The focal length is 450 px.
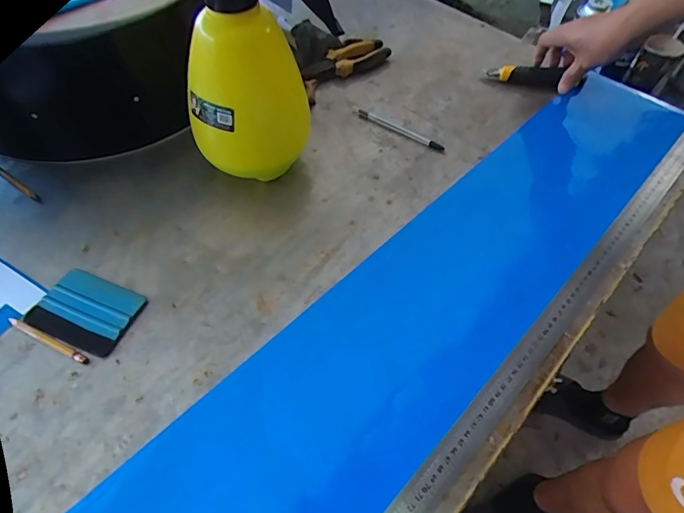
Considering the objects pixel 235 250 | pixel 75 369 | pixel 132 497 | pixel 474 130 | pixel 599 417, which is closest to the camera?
pixel 132 497

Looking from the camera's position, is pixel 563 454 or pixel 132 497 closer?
pixel 132 497

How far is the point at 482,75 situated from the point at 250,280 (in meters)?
0.511

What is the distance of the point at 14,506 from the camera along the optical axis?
0.361m

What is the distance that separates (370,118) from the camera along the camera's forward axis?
2.138 ft

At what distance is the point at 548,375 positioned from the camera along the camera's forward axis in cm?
44.0

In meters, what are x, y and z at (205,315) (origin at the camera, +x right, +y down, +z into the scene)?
(-0.141, 0.061, 0.468)

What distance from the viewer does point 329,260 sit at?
50.9 cm

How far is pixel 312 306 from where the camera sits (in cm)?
47.7

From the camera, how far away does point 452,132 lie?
0.646m

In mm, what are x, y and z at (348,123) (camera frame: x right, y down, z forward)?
(10, -190, 648)

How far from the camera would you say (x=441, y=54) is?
75.4 cm

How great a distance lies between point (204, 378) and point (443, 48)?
0.650m

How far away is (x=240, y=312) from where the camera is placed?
18.43 inches

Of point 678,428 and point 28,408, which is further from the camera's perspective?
point 678,428

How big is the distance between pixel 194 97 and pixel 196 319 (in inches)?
9.06

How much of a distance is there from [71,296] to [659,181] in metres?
0.720

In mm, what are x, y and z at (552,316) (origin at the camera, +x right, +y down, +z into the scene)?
(220, 63, 473)

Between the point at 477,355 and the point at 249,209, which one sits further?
the point at 477,355

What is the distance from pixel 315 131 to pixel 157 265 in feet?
0.919

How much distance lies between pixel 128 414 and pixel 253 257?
198 mm

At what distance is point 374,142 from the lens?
24.49 inches

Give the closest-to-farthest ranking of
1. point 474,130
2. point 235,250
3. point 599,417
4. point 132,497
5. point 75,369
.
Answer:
point 132,497
point 75,369
point 235,250
point 474,130
point 599,417
